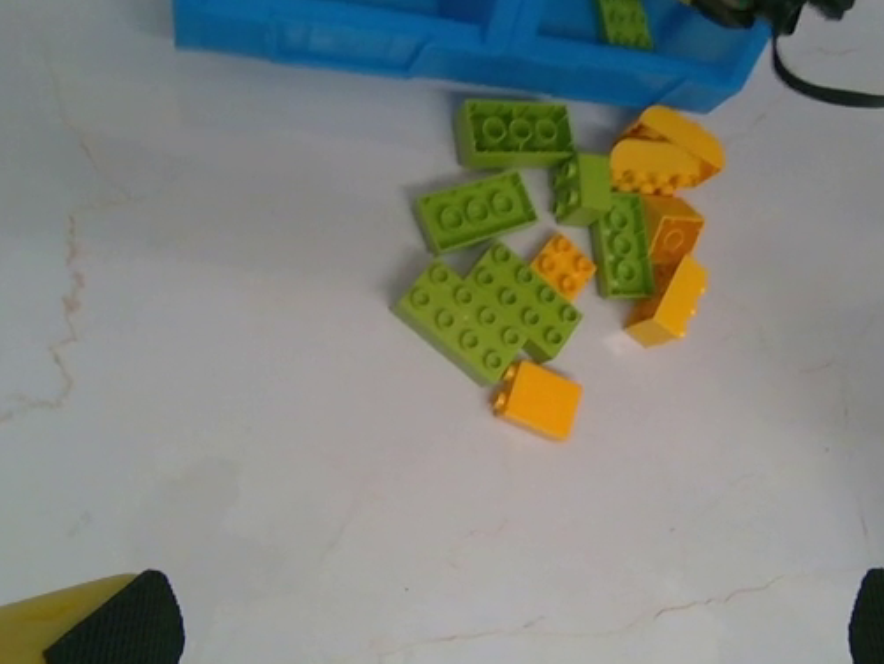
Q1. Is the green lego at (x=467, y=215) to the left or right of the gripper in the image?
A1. left

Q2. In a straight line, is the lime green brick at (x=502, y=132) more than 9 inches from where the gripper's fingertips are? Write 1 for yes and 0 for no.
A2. 1

